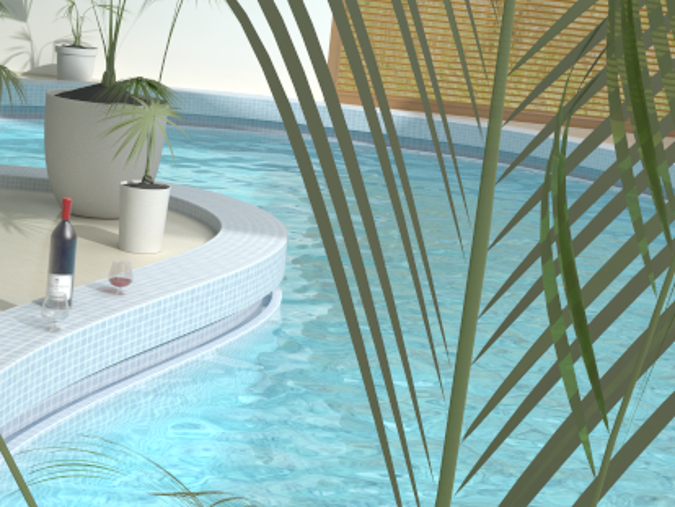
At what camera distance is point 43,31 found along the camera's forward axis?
571 inches

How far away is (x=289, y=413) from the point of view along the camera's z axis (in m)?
5.84

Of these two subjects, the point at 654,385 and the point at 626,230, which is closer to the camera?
the point at 654,385

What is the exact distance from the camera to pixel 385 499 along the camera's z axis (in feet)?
16.5

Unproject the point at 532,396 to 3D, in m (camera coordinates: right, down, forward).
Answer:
(0.12, 0.09, 0.90)

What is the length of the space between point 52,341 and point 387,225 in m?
4.88

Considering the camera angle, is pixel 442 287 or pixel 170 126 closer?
pixel 442 287

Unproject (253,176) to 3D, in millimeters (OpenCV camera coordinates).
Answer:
(-657, -607, 11434)

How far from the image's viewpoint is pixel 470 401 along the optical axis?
245 inches

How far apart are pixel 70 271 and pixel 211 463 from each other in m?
1.03

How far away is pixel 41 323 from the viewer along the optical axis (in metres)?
5.52

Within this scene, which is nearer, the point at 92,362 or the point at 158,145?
the point at 92,362

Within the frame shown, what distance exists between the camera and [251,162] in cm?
1217

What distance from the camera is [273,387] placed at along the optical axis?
20.2 feet

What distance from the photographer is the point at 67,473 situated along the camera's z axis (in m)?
5.00

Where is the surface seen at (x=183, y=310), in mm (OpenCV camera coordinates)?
(-656, 240, 6273)

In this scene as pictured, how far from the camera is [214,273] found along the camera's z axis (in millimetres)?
6605

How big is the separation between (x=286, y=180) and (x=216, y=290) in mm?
4971

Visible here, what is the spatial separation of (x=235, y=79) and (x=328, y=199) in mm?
4242

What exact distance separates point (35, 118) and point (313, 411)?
818 centimetres

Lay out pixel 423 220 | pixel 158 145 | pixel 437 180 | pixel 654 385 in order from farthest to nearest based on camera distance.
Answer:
1. pixel 437 180
2. pixel 423 220
3. pixel 158 145
4. pixel 654 385

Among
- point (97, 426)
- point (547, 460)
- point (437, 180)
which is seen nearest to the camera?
point (547, 460)

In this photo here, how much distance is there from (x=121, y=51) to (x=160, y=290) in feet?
28.8
